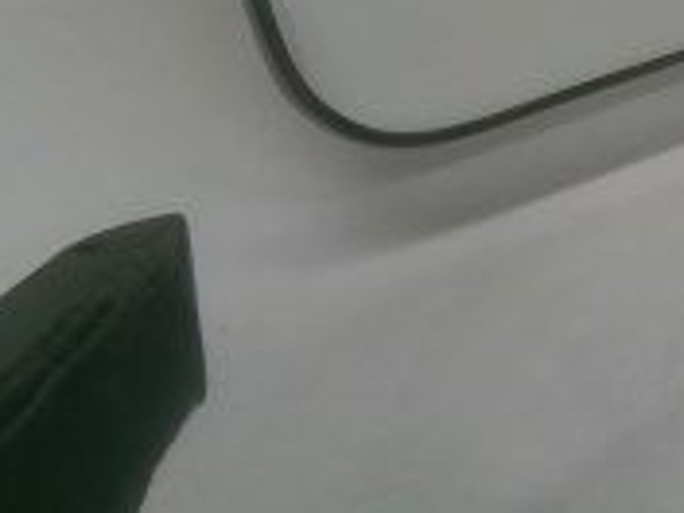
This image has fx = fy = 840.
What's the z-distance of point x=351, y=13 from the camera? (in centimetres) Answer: 17.9 centimetres
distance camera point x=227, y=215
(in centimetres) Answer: 20.9 centimetres
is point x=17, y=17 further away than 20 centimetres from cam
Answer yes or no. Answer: yes
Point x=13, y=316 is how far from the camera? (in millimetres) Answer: 74 millimetres
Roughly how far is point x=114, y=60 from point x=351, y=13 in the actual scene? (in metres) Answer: 0.097 metres
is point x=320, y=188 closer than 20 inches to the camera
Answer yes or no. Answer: yes
